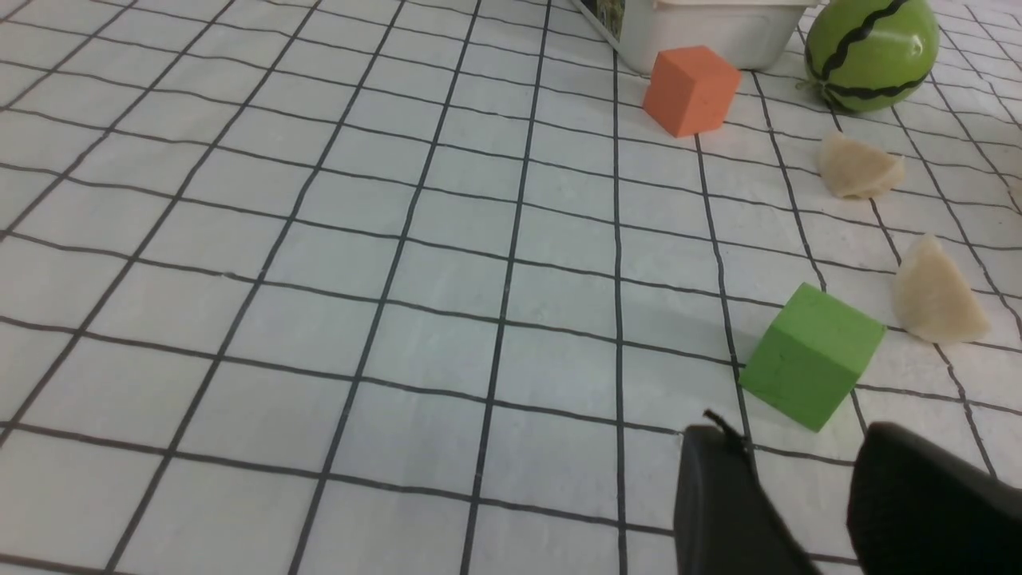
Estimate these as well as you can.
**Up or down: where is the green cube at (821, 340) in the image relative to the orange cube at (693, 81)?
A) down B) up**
A) down

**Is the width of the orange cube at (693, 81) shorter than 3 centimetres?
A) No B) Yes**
A) No

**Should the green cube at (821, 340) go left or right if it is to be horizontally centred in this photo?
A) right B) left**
B) left

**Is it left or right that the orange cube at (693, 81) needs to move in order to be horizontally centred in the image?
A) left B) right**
A) left

